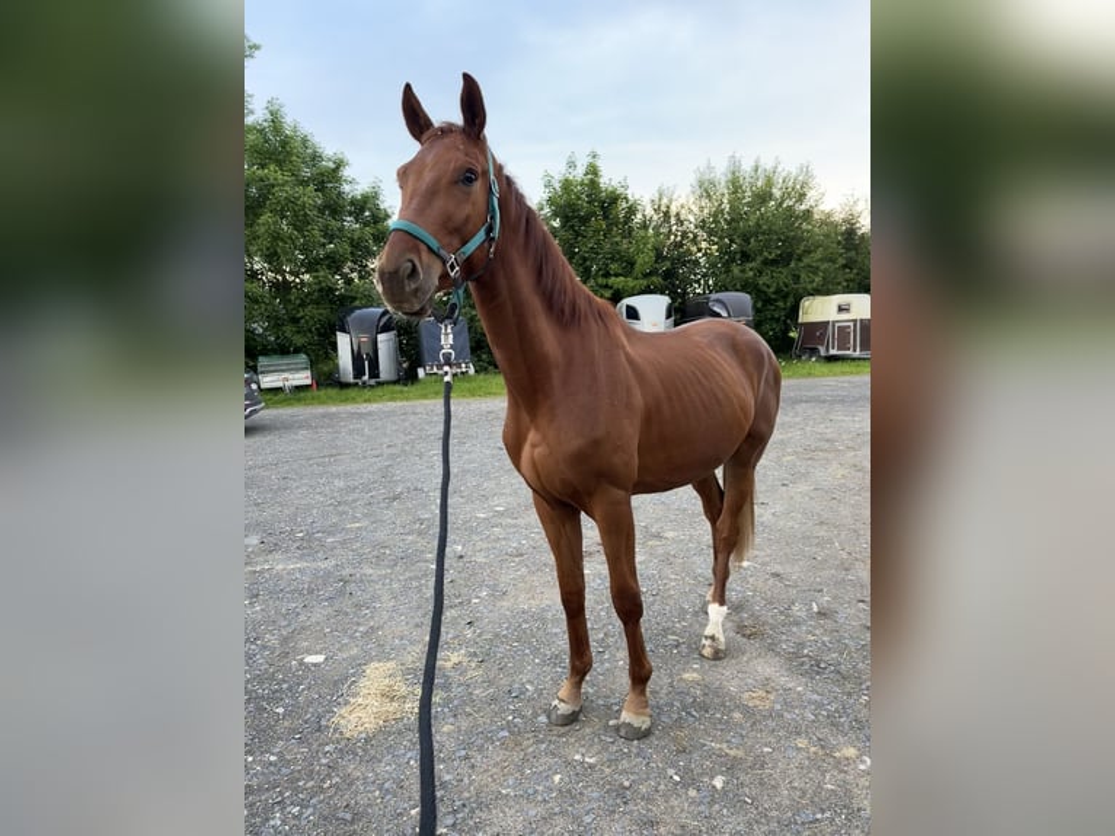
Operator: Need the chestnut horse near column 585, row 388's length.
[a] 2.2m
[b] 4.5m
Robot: a
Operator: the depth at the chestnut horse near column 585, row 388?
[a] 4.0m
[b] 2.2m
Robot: b
